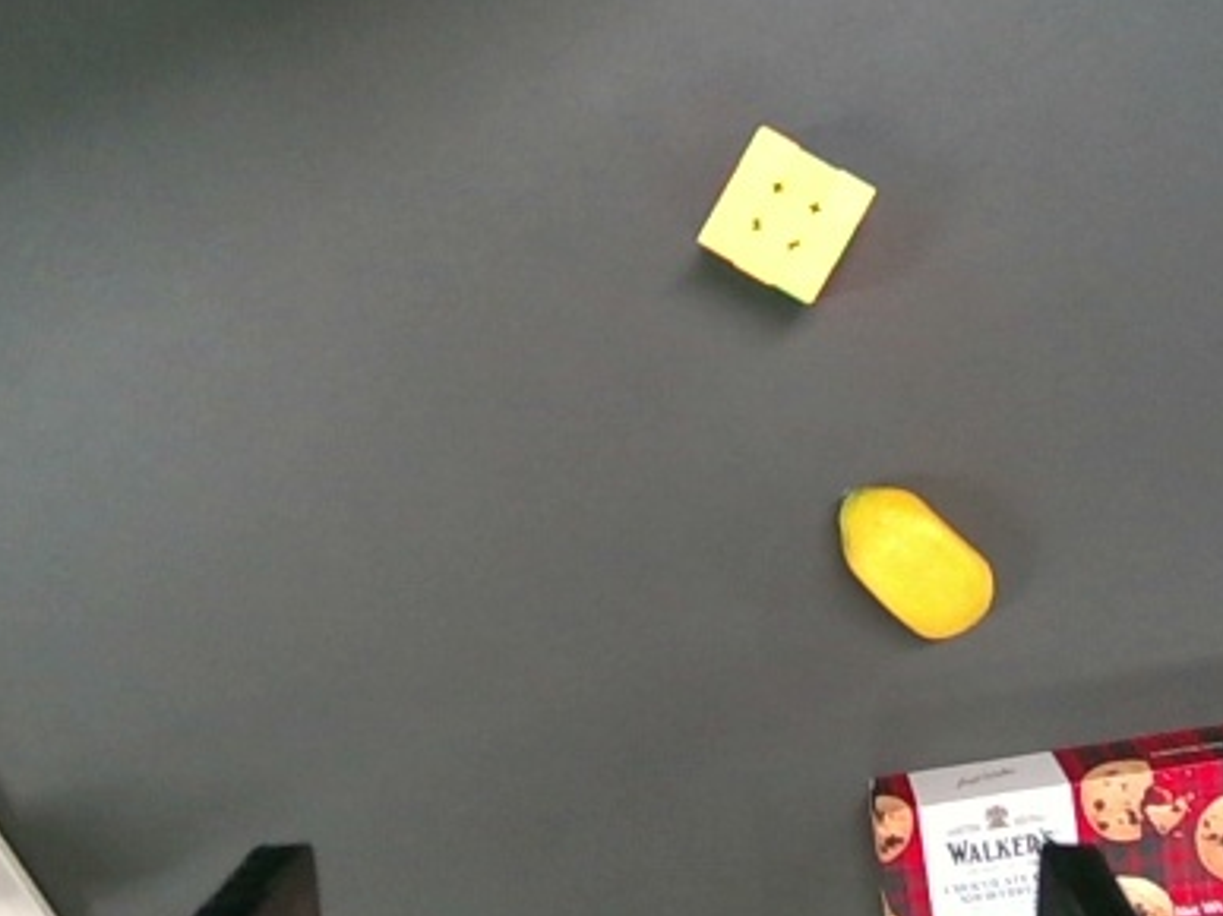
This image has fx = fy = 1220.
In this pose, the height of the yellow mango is 5.0cm.
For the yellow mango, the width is 4.6cm.
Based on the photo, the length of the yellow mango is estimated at 8.4cm.
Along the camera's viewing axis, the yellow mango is 55.5cm out.
